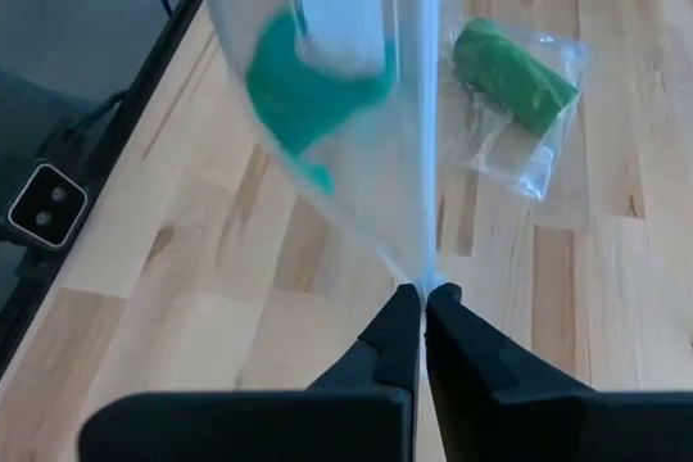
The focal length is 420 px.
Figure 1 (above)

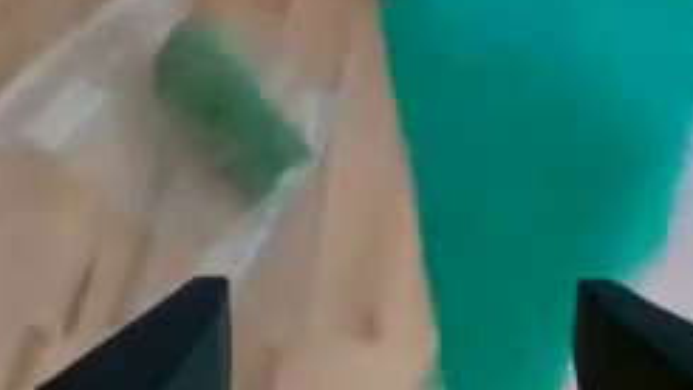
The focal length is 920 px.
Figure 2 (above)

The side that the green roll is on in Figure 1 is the right.
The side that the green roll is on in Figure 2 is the left.
